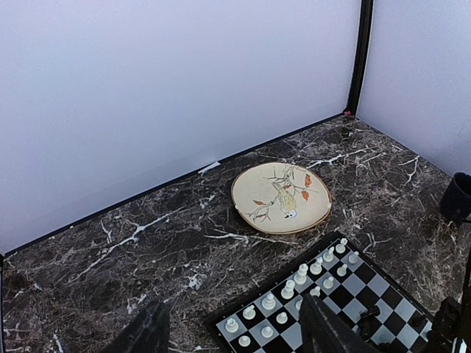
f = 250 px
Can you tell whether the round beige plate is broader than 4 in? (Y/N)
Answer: Y
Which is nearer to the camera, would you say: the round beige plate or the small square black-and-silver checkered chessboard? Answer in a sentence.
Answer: It looks like the small square black-and-silver checkered chessboard is nearer.
